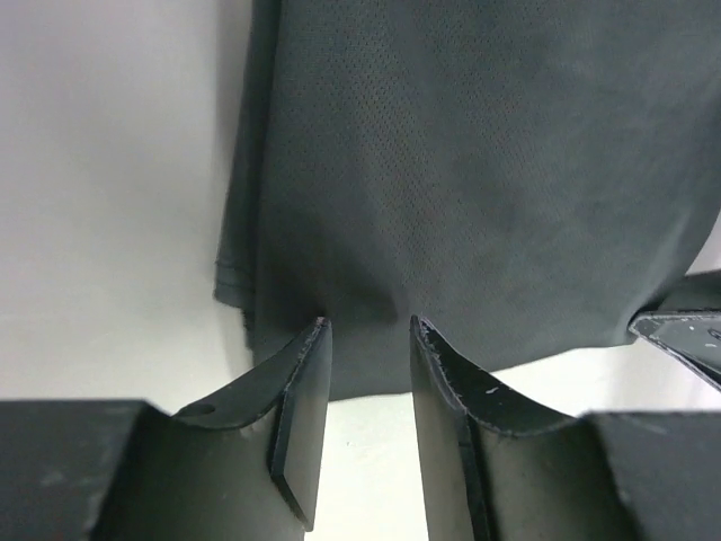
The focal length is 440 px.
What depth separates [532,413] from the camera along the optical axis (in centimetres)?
7.3

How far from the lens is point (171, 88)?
118 millimetres

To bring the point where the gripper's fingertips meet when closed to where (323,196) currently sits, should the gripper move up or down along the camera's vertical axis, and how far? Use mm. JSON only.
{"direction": "up", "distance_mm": 43}

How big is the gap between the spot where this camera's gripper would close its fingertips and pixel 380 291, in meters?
0.020

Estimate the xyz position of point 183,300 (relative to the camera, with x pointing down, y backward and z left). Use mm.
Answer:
(10, -144, 60)

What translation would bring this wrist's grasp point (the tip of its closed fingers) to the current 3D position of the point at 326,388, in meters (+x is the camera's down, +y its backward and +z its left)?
(0.021, -0.003, 0.015)

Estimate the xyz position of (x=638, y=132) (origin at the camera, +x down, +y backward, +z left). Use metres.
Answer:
(-0.060, -0.188, -0.117)

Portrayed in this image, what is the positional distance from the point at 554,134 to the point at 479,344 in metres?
0.094

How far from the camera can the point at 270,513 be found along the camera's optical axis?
74 mm

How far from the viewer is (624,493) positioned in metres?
0.032

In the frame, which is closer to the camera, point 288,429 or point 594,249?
point 288,429

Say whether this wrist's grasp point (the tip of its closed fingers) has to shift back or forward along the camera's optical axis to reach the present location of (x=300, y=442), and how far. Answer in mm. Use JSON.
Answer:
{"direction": "back", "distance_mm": 51}

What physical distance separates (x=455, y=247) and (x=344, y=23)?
0.087 meters

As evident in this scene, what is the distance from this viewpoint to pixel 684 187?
8.36 inches

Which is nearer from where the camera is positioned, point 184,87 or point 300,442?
point 300,442

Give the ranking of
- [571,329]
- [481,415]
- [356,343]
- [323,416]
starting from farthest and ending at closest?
[571,329] → [356,343] → [323,416] → [481,415]

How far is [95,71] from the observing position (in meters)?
0.109

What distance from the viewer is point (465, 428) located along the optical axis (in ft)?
0.227

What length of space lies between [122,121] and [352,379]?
0.122 m

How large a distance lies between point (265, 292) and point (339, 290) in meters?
0.027

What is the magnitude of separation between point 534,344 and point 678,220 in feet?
0.317

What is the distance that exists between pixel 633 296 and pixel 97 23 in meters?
0.254

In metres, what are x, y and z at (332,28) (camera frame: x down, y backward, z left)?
(-0.066, -0.119, 0.009)

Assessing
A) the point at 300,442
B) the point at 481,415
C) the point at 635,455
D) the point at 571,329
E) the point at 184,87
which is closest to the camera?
the point at 635,455

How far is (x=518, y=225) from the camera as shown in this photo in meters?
0.179

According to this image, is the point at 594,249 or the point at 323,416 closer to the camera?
the point at 323,416

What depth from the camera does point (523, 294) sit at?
19.6 cm
